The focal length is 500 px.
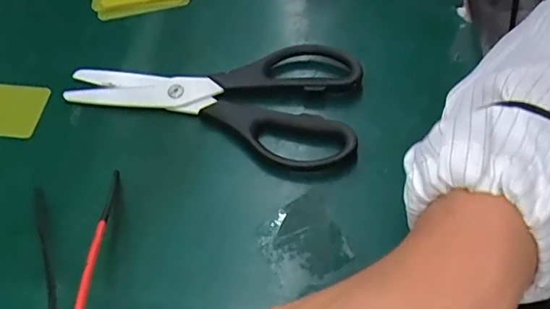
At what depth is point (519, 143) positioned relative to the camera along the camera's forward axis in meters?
0.178

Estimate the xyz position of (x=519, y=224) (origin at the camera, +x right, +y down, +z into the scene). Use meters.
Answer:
(0.081, 0.023, 0.165)

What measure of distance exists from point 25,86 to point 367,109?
228 mm

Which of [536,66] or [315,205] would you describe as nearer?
[536,66]

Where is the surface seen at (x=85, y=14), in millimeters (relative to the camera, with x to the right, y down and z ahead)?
(-139, -103, 366)

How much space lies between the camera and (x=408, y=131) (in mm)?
319

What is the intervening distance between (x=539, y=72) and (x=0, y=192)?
0.961ft

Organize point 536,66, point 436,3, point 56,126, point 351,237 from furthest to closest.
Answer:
point 436,3, point 56,126, point 351,237, point 536,66

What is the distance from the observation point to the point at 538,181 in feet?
0.553

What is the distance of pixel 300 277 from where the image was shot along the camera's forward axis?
0.264 m

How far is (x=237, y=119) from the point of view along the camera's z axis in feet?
0.996

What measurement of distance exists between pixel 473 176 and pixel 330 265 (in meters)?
0.114

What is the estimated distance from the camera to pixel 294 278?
0.264 meters

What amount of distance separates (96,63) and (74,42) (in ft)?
0.097

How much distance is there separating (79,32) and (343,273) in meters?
0.249

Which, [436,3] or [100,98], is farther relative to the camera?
[436,3]

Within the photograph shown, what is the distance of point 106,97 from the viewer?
12.82 inches

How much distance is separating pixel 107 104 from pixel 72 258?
102 millimetres

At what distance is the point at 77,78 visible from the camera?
335 mm

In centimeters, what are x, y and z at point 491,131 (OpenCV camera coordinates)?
(8.1, -0.9, 18.6)

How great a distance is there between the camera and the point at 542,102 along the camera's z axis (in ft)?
0.666

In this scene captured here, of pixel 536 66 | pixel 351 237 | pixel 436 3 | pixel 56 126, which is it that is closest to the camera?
pixel 536 66

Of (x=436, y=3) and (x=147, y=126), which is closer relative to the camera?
(x=147, y=126)
